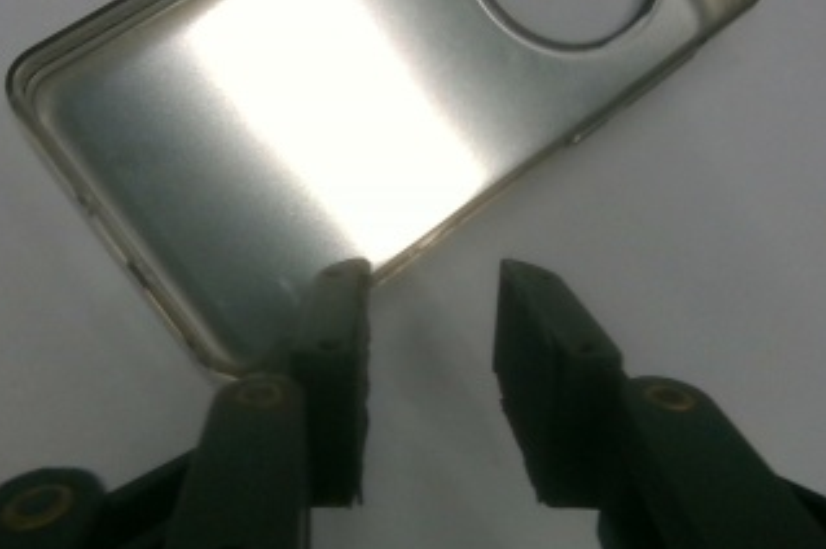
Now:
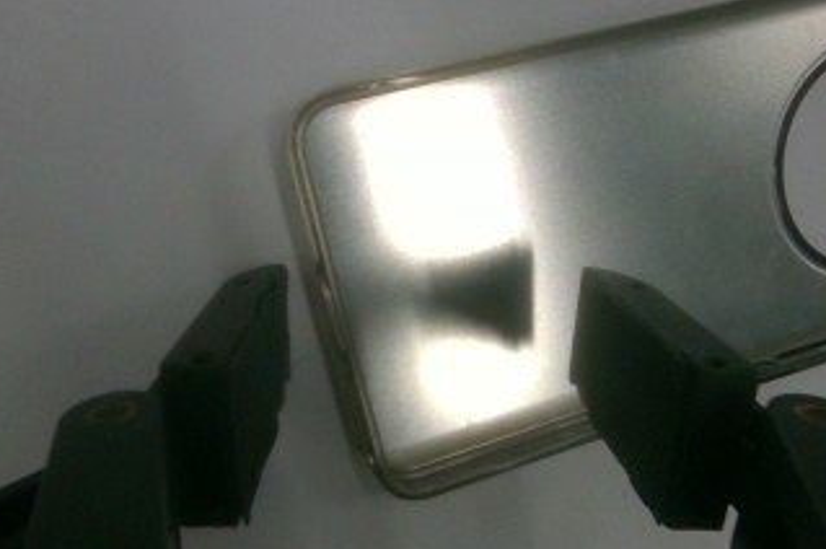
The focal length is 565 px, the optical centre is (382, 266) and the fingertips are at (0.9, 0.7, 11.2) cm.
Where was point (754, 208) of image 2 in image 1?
[477, 26]
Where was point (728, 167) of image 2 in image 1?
out of view
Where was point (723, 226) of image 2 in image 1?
[455, 49]
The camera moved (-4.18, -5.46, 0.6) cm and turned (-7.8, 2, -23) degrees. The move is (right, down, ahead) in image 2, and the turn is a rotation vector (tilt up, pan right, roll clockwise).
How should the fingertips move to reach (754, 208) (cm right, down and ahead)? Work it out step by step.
In image 1: (477, 26)
Lens distortion: small
Corrected for the turn = (477, 26) rotated by (7.8, -2, 23) degrees = (569, -9)
Parallax in y = -9 - 208 = -217 px
Pixels from centre = -9 - 266 = -275 px
Depth = (focal length * move down - pixels from centre * move ahead) / parallax = (565 * (-5.46) - (-275) * 0.6) / (-217) = (-3084.9 - (-165)) / (-217) = -2919.9 / (-217) = 13.5 cm
Right of the camera = (x - centre x) * depth / focal length = (754 - 382) * 13.5 / 565 = 8.9 cm
Down from the camera = (y - centre y) * depth / focal length = (208 - 266) * 13.5 / 565 = -1.4 cm
From the fingertips = (right, down, depth) - fingertips = (8.9, -1.4, 13.5) - (0.9, 0.7, 11.2) = (8.0, -2.1, 2.3) cm
Between the fingers? no
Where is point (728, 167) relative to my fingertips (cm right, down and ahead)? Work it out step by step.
In image 1: out of view, so can't triangulate
Depth by eye ≈ 13.0 cm
Right of the camera = (x - centre x) * depth / focal length = (728 - 382) * 13.0 / 565 = 8.0 cm
Down from the camera = (y - centre y) * depth / focal length = (167 - 266) * 13.0 / 565 = -2.3 cm
From the fingertips = (right, down, depth) - fingertips = (8.0, -2.3, 13.0) - (0.9, 0.7, 11.2) = (7.1, -3.0, 1.8) cm
Between the fingers? no
